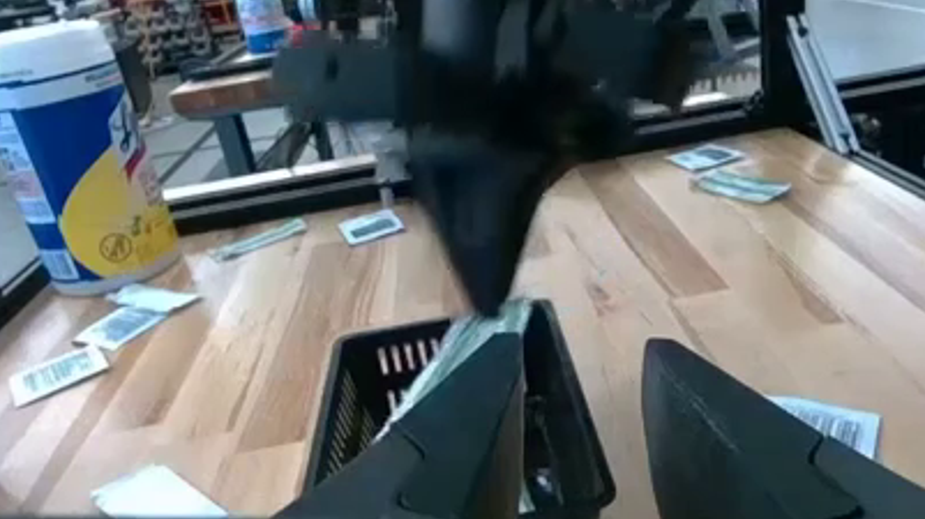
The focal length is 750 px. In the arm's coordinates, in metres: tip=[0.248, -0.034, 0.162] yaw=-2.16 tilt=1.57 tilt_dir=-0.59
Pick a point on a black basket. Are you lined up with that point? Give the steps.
Black basket: at (377, 360)
Going straight down, the gripper lands: below the picture
Offset right in the picture ≈ -0.107 m
Offset up in the picture ≈ 0.245 m
Picture right, in the arm's axes = (cos(yaw), sin(yaw)) = (cos(-2.16), sin(-2.16)) = (-0.556, -0.831)
Picture up, in the arm's axes = (-sin(yaw), cos(yaw)) = (0.831, -0.556)
Move = offset right · picture right + offset up · picture up = -0.107 · (-0.556, -0.831) + 0.245 · (0.831, -0.556) = (0.263, -0.047) m
Target = tip + move = (0.248, -0.034) + (0.263, -0.047) = (0.511, -0.081) m
Length of the move = √(0.263² + (-0.047)²) = 0.267 m
Lined up (within 0.02 m)? 0.267 ≥ 0.02, so no
